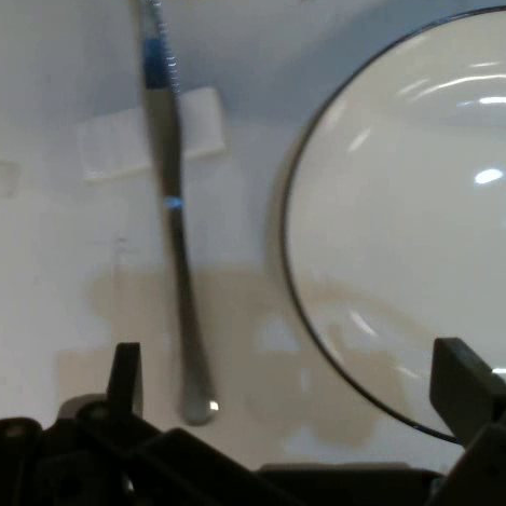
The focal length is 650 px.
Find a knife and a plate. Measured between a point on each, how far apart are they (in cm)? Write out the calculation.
Knife: at (174, 236), depth ≈ 33.4 cm
Plate: at (400, 224), depth ≈ 30.7 cm
Difference in the image plane ≈ 10.6 cm
Depth difference = 33.4 − 30.7 = 2.7 cm
Total distance = √(difference in the image plane² + depth difference²) = √(10.6² + 2.7²) = 10.9 cm
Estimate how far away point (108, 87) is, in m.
0.340
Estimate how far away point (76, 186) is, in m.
0.346
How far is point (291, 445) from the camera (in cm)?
32.7
